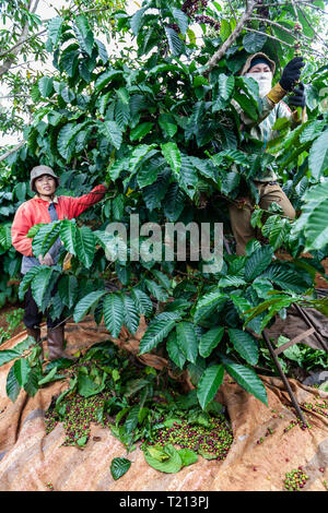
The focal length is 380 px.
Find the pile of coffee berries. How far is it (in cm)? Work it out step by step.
Pixel: (198, 437)
Edge pixels: (154, 436), (232, 439)
Span in pixels = √((232 − 154)² + (439 − 436)²) = 78 px
Physical span ≈ 50.4 cm
Depth = focal length × physical span ÷ span in pixels = 380 × 50.4 ÷ 78 = 245.5 cm
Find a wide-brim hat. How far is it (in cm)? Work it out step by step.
Pixel: (256, 56)
Edge pixels: (244, 64), (273, 60)
Span in pixels = √((273 − 244)² + (64 − 60)²) = 29 px
Physical span ≈ 19.8 cm
Depth = focal length × physical span ÷ span in pixels = 380 × 19.8 ÷ 29 = 259.4 cm
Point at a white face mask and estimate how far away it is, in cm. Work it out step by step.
Pixel: (262, 81)
Edge pixels: (256, 73), (268, 92)
Span in pixels = √((268 − 256)² + (92 − 73)²) = 22 px
Physical span ≈ 14.5 cm
Depth = focal length × physical span ÷ span in pixels = 380 × 14.5 ÷ 22 = 250.5 cm
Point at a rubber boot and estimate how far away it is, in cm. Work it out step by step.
Pixel: (57, 344)
Edge pixels: (54, 327), (60, 357)
Span in pixels = √((60 − 54)² + (357 − 327)²) = 31 px
Physical span ≈ 26.9 cm
Depth = focal length × physical span ÷ span in pixels = 380 × 26.9 ÷ 31 = 329.7 cm
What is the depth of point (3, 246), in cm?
414.7
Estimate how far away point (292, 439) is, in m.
2.332
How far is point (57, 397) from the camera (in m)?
2.940
